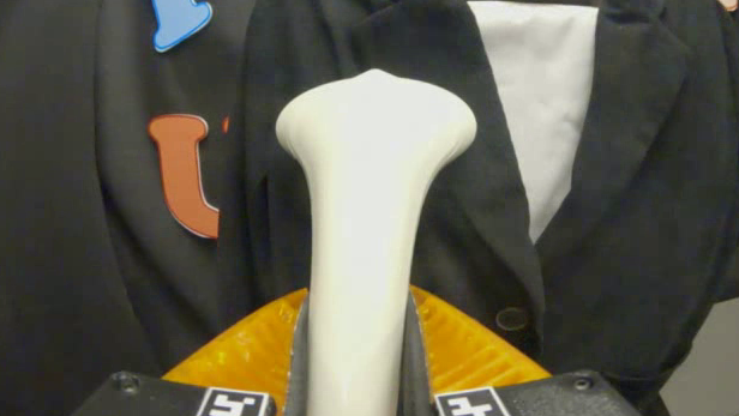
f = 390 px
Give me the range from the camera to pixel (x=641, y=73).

176 mm

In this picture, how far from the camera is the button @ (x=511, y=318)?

221 mm

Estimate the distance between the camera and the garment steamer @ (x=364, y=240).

128 mm

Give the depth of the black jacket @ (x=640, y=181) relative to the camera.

203 mm

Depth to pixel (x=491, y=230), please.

207 mm

